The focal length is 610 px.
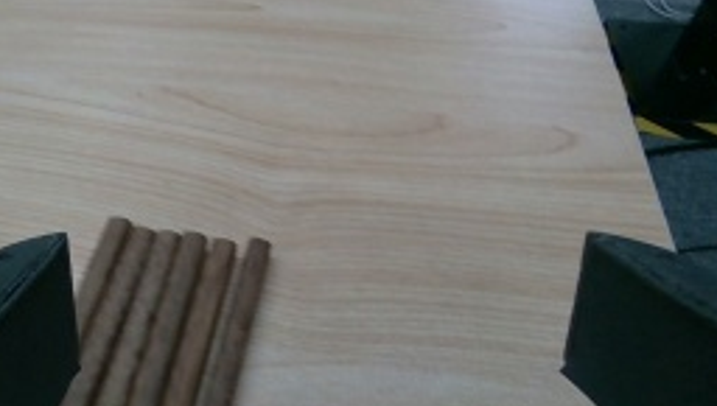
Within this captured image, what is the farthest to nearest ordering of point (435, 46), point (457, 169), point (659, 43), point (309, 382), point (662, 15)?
point (662, 15) > point (659, 43) > point (435, 46) > point (457, 169) > point (309, 382)

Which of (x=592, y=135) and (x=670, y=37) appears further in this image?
(x=670, y=37)

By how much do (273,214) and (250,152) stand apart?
0.027 metres

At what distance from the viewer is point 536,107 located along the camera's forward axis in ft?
0.726

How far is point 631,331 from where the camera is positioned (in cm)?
8.5

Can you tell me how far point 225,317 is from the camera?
148mm

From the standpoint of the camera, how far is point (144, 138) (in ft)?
0.632

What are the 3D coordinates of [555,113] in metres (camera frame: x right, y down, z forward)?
(0.066, -0.030, 0.220)

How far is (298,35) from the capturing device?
0.238 m

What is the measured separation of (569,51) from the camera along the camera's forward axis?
0.806 ft

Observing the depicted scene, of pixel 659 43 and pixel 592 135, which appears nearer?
pixel 592 135

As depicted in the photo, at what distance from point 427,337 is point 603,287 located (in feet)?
0.236

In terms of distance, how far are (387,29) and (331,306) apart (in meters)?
0.130

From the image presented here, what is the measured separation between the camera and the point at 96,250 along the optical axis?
0.155 meters

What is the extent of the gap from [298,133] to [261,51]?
0.047 meters

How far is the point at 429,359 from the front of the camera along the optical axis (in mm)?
152

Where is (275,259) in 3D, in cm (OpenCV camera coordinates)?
(-2.3, 1.6, 16.7)

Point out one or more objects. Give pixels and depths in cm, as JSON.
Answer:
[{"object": "chopsticks", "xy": [155, 379], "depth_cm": 13.3}]
